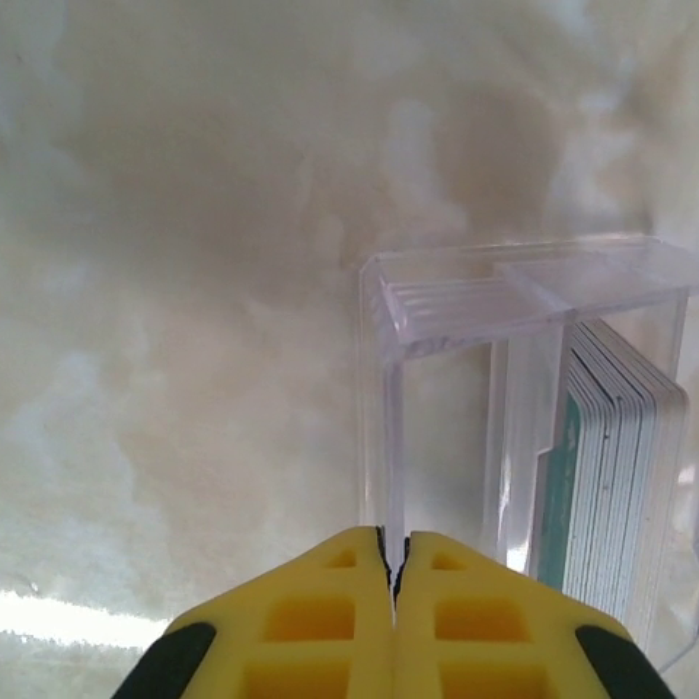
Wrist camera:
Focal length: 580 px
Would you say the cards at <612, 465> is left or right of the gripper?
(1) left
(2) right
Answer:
2
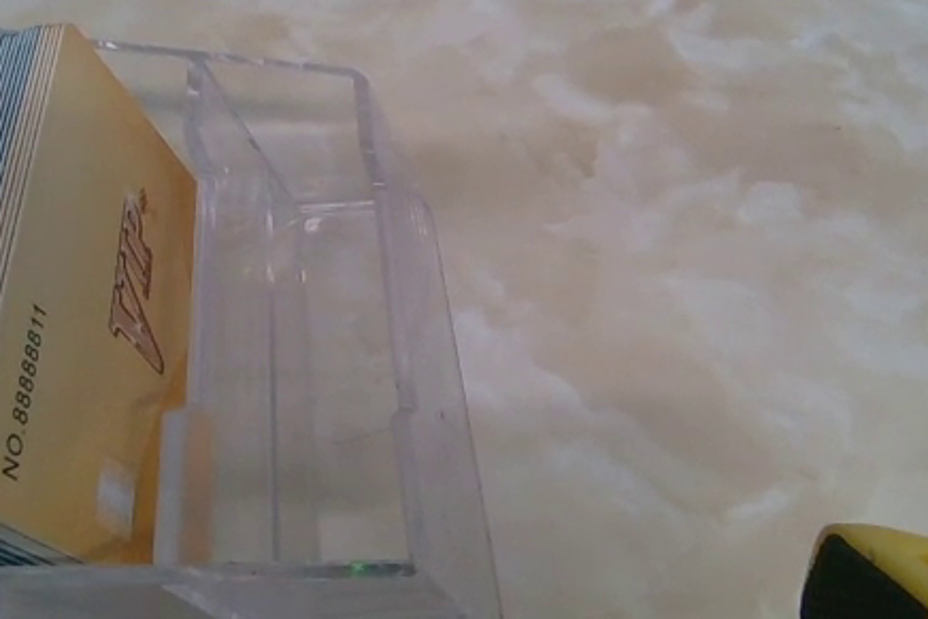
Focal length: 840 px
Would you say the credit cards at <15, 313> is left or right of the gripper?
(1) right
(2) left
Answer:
2
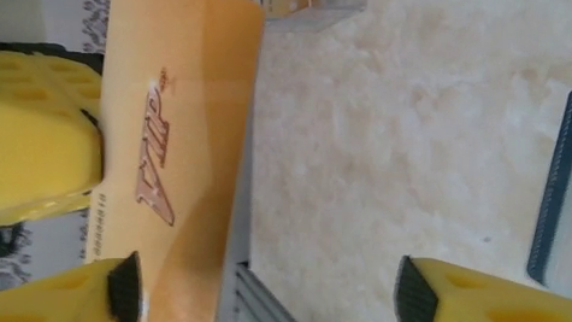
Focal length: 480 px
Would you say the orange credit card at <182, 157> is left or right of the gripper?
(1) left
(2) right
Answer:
1
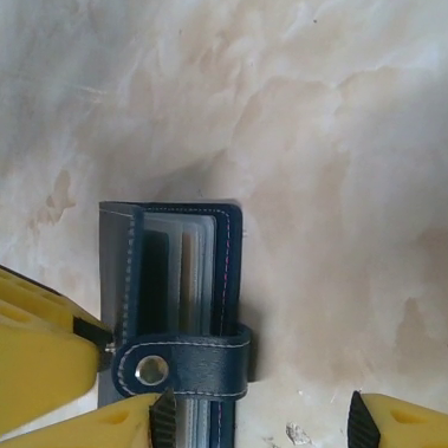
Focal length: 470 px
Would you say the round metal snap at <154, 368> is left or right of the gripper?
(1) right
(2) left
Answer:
2
